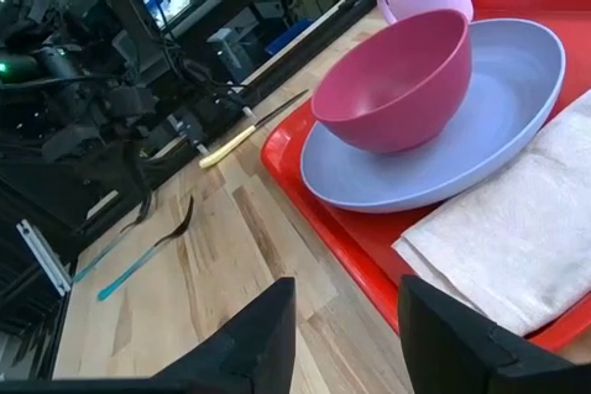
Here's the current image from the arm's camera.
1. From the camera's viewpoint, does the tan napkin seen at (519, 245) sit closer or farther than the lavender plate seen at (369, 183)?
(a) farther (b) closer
(b)
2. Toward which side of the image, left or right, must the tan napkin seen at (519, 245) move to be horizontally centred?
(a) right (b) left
(b)
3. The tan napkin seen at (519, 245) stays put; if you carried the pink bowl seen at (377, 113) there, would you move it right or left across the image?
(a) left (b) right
(b)
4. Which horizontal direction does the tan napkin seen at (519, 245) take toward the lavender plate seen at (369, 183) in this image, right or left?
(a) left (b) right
(a)
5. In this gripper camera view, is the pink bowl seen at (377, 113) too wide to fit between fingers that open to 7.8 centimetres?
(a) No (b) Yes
(b)
